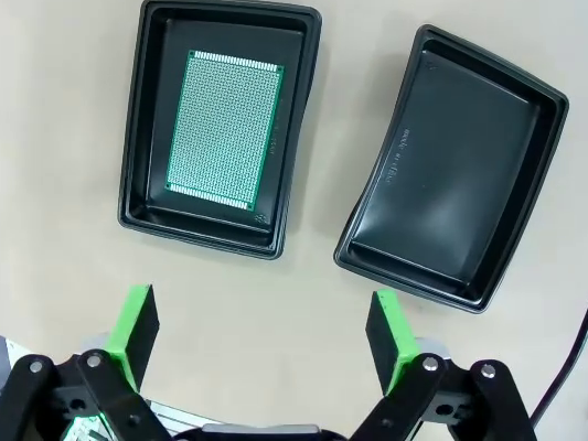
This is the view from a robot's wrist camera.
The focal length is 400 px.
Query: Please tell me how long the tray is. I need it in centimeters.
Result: 18.9 centimetres
